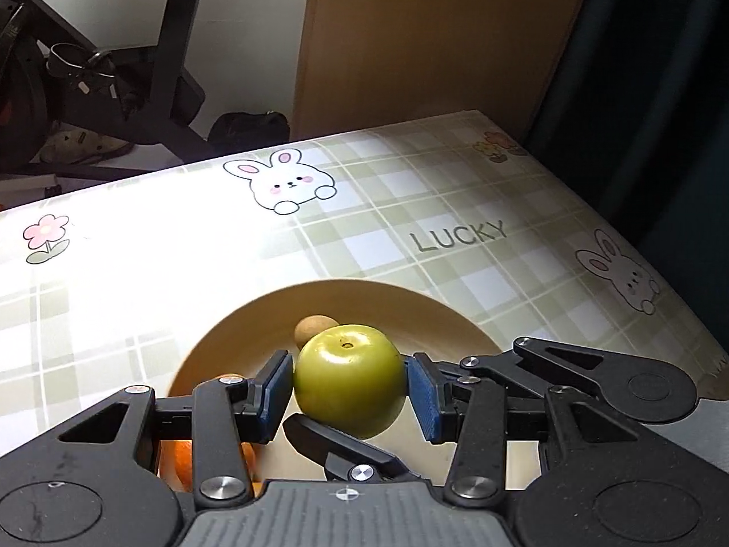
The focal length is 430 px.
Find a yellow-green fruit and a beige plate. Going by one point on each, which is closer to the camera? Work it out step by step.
Yellow-green fruit: pixel (350, 379), depth ≈ 14.1 cm
Beige plate: pixel (449, 321), depth ≈ 24.6 cm
Compare the depths: 14.1 < 24.6
Closer to the camera: yellow-green fruit
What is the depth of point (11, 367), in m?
0.195
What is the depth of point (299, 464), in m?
0.197
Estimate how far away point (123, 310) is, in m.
0.241
